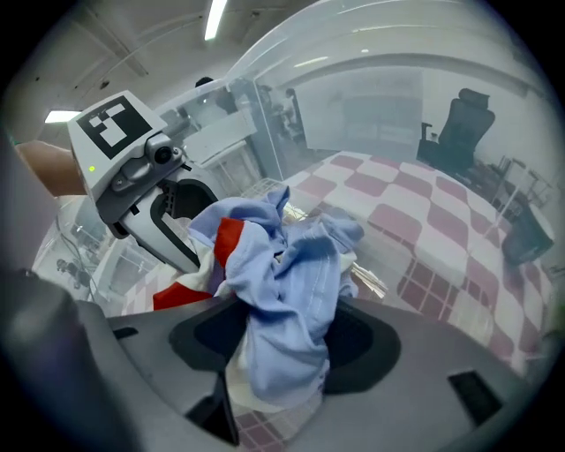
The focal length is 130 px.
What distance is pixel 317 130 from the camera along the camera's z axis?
0.160 meters

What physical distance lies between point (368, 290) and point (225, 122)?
139.8 cm

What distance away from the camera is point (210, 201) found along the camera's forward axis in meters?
0.144

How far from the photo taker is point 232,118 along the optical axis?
36.56 inches

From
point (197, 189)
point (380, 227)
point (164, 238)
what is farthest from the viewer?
point (380, 227)

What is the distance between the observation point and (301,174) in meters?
0.345

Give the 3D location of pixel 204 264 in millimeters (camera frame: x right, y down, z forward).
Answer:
(-65, 30, 102)

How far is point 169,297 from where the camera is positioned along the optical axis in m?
0.084

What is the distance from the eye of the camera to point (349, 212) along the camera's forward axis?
0.217 meters

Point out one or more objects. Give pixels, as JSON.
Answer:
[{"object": "blue cloth", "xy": [286, 300]}]

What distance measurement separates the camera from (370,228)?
185mm

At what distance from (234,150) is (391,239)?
125.0cm

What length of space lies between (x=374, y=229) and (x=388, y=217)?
0.038 metres

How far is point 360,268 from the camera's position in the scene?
156 millimetres

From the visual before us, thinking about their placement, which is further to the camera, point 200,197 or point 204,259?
point 200,197

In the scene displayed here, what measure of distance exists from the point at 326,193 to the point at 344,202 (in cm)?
4.6

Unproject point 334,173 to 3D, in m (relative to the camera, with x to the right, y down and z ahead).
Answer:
(0.130, -0.138, 0.302)

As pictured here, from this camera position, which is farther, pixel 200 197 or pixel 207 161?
pixel 207 161
